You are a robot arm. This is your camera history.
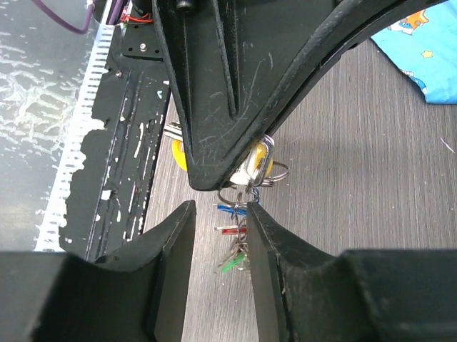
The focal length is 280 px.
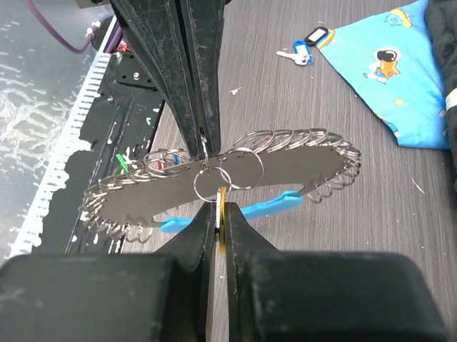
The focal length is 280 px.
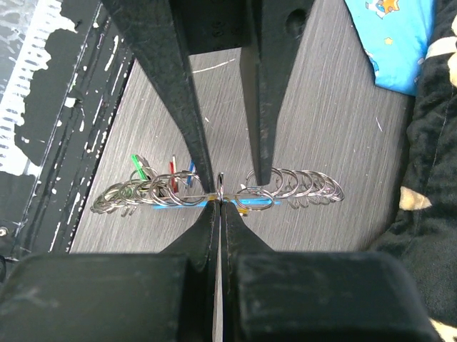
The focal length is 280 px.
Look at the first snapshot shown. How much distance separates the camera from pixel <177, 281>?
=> about 9.1 centimetres
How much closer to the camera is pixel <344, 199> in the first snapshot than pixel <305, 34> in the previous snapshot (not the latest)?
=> 12.9 centimetres
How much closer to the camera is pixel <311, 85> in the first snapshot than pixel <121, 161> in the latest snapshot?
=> 25.3 centimetres
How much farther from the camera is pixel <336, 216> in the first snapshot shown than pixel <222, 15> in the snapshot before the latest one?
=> 24.4 centimetres
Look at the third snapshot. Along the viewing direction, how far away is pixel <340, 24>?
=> about 43.2 centimetres
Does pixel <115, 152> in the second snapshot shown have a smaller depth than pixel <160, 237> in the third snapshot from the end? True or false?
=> false
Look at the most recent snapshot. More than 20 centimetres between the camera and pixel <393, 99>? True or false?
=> true
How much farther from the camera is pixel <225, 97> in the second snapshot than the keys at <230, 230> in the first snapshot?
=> 8.5 centimetres
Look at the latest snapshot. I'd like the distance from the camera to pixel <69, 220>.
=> about 35.0 centimetres
